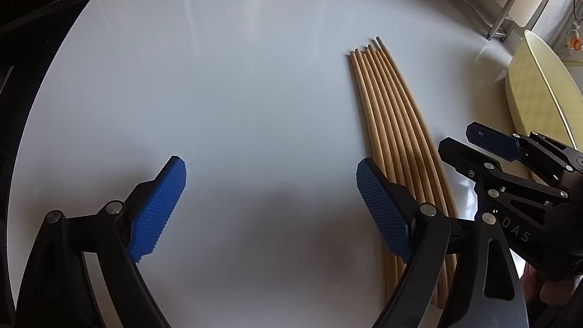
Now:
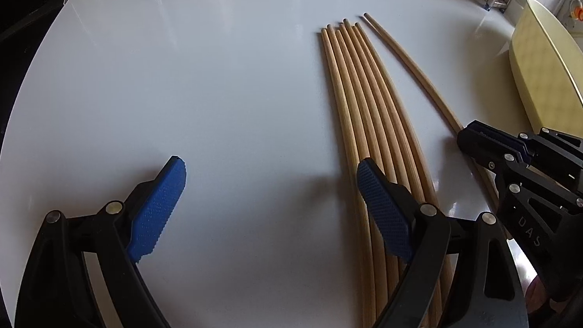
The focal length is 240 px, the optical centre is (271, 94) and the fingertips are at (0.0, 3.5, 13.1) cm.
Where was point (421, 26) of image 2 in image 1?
[429, 53]
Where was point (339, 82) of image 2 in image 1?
[368, 101]
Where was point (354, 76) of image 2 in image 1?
[379, 96]
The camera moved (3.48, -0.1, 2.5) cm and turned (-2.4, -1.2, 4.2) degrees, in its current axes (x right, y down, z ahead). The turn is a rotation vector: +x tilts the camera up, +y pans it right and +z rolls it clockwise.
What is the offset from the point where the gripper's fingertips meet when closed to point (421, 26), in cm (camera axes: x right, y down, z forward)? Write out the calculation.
In image 1: (429, 53)
Lens distortion: too large to triangulate
Depth ≈ 20.6 cm
Right of the camera ≈ 15.5 cm
Down from the camera ≈ -7.0 cm
From the fingertips = (right, down, depth) - fingertips = (15.5, -7.0, 20.6) - (0.0, 3.5, 13.1) = (15.5, -10.5, 7.5) cm
Between the fingers? no
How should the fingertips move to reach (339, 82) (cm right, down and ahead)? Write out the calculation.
In image 1: (368, 101)
Lens distortion: too large to triangulate
Depth ≈ 15.7 cm
Right of the camera ≈ 4.6 cm
Down from the camera ≈ -0.8 cm
From the fingertips = (right, down, depth) - fingertips = (4.6, -0.8, 15.7) - (0.0, 3.5, 13.1) = (4.6, -4.3, 2.6) cm
Between the fingers? no
